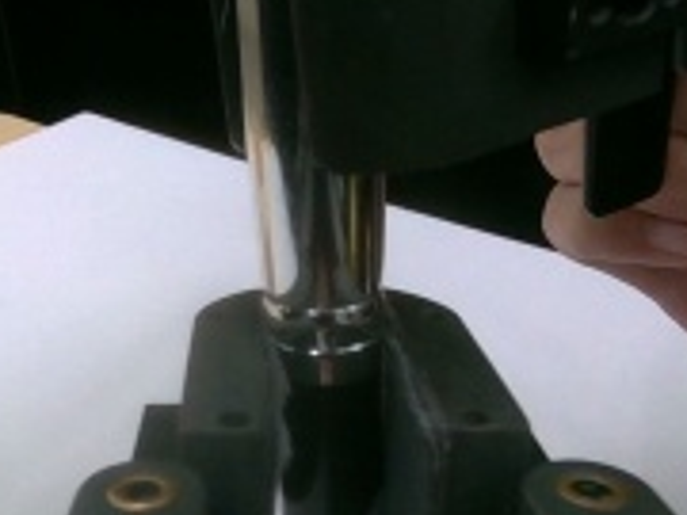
pixel x=154, y=280 depth: 16 inches
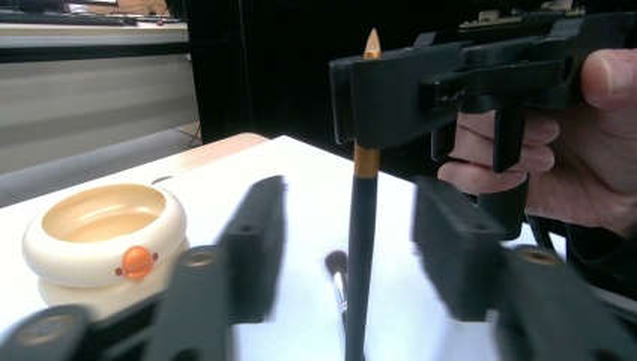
pixel x=265, y=118 depth: 60 inches
